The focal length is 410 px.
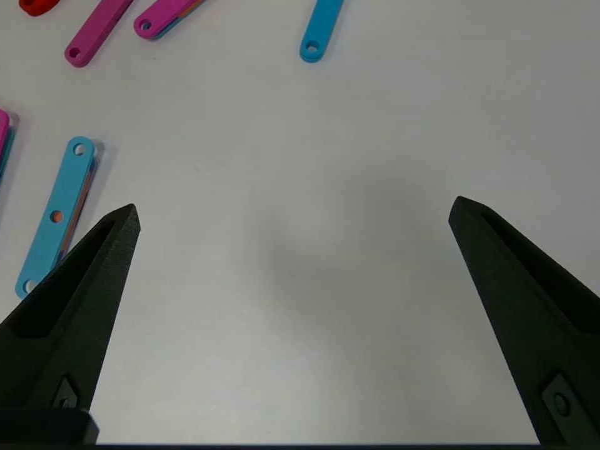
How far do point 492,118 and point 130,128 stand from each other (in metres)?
0.258

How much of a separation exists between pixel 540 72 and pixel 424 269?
0.545ft

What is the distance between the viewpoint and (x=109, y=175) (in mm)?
284

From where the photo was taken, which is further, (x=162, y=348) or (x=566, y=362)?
(x=162, y=348)

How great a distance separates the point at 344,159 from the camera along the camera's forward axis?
287 mm

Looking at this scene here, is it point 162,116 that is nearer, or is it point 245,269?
point 245,269

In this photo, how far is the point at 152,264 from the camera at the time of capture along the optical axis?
0.269 metres

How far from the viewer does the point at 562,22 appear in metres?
0.311

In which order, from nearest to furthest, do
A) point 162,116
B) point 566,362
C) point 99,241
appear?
1. point 566,362
2. point 99,241
3. point 162,116

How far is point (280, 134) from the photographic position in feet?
0.954

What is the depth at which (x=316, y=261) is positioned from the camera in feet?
0.886

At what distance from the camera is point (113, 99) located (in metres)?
0.297

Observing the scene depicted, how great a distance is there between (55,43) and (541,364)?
1.223ft

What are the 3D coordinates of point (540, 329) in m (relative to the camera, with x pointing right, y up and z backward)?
(0.049, -0.021, -0.087)

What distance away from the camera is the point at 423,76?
0.988 ft

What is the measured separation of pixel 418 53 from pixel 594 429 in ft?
0.933

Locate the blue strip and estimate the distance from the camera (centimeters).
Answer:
[57,213], 27.1 centimeters

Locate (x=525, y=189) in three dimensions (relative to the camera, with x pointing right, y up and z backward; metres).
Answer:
(0.149, 0.023, -0.282)
